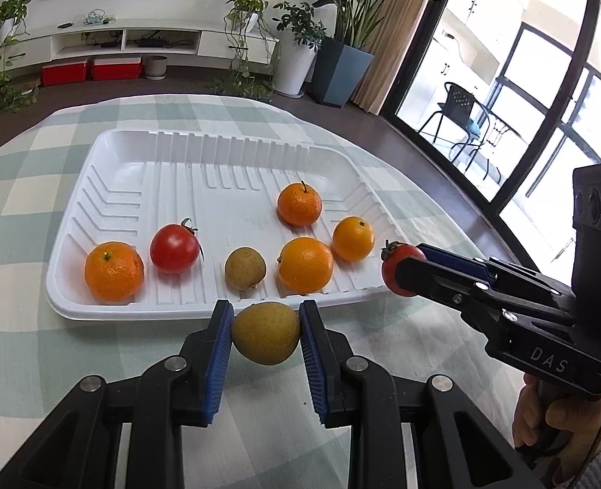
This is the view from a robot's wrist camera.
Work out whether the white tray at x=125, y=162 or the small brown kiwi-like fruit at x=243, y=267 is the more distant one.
the white tray
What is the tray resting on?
A table with a checkered cloth.
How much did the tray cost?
I can't tell the tray's price from a photo.
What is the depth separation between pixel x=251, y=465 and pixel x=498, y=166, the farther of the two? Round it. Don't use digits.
two hundred eighteen centimetres
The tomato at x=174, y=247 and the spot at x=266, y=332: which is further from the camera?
the tomato
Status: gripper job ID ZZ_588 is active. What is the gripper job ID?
The gripper job ID is ZZ_588.
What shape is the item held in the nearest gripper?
It is roughly round.
